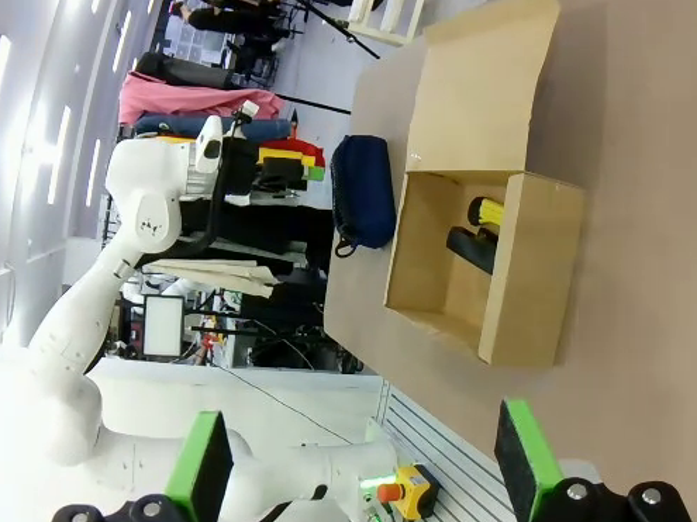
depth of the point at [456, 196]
~67.6cm.
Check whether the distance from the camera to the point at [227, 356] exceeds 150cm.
Yes.
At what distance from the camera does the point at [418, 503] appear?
~86.2cm.
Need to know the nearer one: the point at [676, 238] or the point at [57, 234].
The point at [676, 238].
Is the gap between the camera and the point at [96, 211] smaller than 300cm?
No.
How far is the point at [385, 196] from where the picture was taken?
~85.1cm.
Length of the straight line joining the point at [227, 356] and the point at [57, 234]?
~326.6cm.
